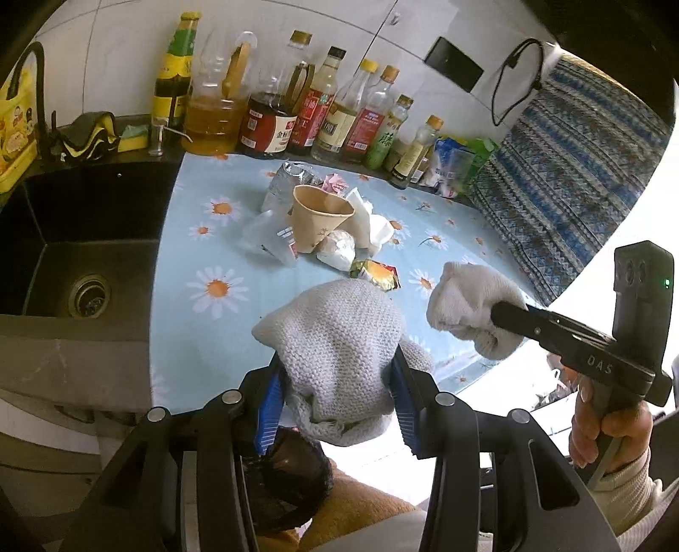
Query: From where this photo was taken, how far away is the spot at column 291, row 174?
A) 18 cm B) 30 cm
Result: B
Query: From where this photo was taken, how far away is the spot at column 211, row 267?
A) 41 cm B) 27 cm
Result: B
Query: From where this photo was taken, how far away is the spot at column 169, row 161?
A) 11 cm B) 20 cm C) 35 cm D) 7 cm
Result: C
Query: From where this photo was taken, how far away is the spot at column 312, row 257?
A) 16 cm B) 23 cm C) 34 cm D) 11 cm
Result: C
Query: From where this photo was taken, how far away is the spot at column 495, row 407?
A) 71 cm B) 36 cm C) 141 cm
Result: C
Query: From where this photo was taken, how far away is the spot at column 286, row 216?
A) 30 cm B) 18 cm C) 48 cm D) 78 cm
Result: A
Query: Check: the spot at column 215, row 302 nearer than 30 cm to camera?
A) No B) Yes
Result: B
